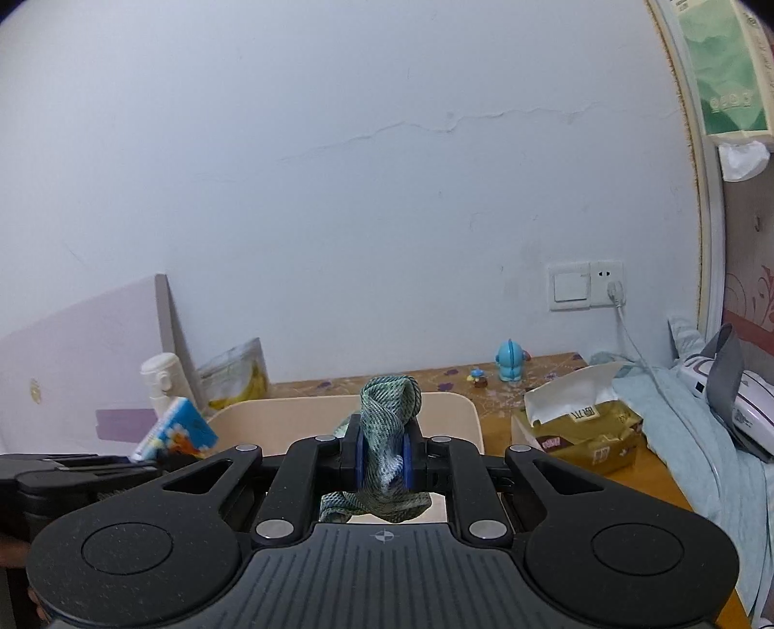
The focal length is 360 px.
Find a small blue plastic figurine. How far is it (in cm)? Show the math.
Pixel: (512, 363)
Edges: (504, 382), (515, 341)
Size in the image = √((515 - 504)² + (382 - 341)²) = 42 px
Real size ≈ 7.3 cm
Depth = focal length × real size / size in the image = 360 × 7.3 / 42 = 62.6 cm
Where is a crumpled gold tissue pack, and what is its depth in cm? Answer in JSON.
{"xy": [581, 436], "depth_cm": 32.7}
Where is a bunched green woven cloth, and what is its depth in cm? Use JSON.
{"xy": [390, 426], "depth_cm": 11.3}
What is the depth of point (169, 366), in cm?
44.0
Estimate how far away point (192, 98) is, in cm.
56.9
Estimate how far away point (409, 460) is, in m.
0.10
